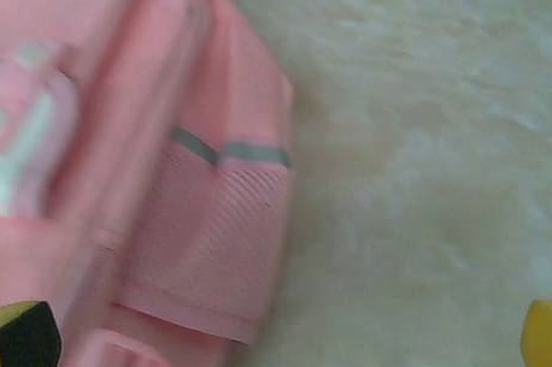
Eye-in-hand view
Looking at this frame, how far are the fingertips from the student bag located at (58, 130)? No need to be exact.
14 centimetres
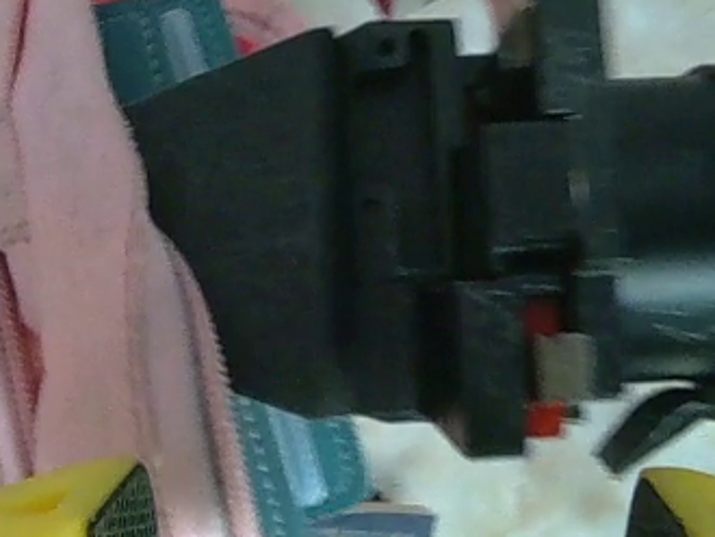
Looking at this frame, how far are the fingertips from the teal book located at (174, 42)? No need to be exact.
10 centimetres
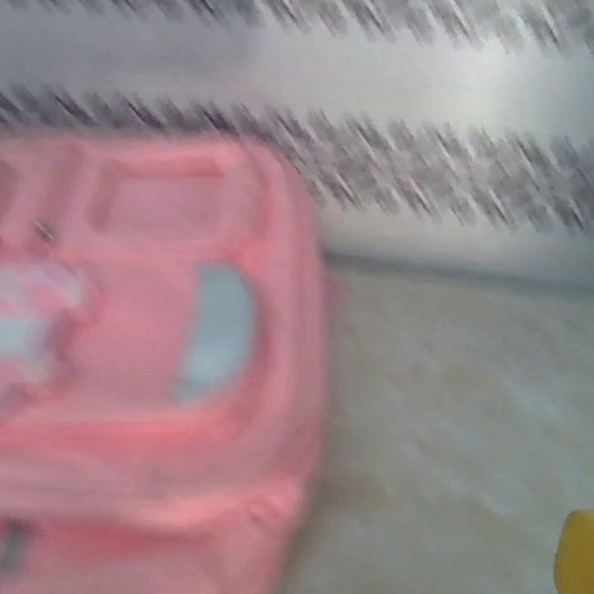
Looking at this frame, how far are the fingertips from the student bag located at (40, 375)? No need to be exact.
21 centimetres
